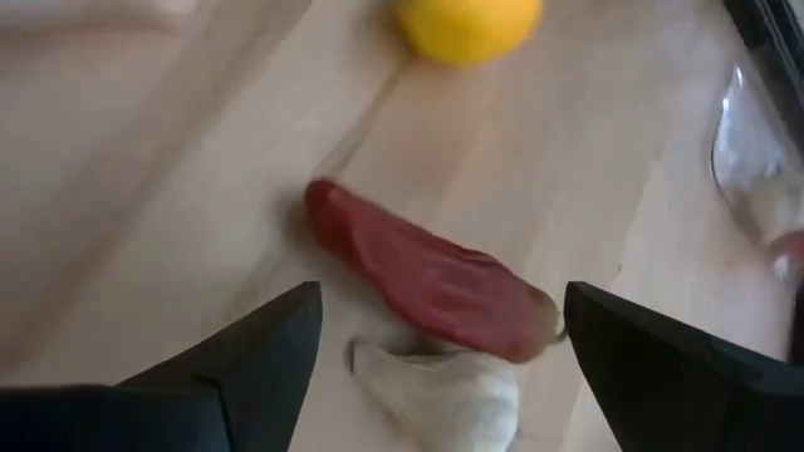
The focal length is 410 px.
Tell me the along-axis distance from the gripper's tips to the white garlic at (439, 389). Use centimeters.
It's 2.1 cm.

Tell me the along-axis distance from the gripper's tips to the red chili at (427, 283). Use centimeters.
It's 3.4 cm.

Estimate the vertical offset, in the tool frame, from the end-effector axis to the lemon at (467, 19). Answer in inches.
The up/down move of the end effector in its own frame that lines it up with the lemon at (467, 19) is 3.0 in up.

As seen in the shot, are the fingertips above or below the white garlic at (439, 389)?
The fingertips appear above the white garlic at (439, 389) in the shot.

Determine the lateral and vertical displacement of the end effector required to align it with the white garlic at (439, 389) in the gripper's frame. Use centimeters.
It's 0.1 cm to the right and 5.1 cm down.

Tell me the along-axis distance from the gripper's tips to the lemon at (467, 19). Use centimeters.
It's 7.4 cm.

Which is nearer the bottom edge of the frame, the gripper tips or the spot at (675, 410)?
The spot at (675, 410) is nearer the bottom of the frame than the gripper tips.

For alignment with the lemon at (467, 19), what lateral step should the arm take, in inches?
About 0.5 in to the right.

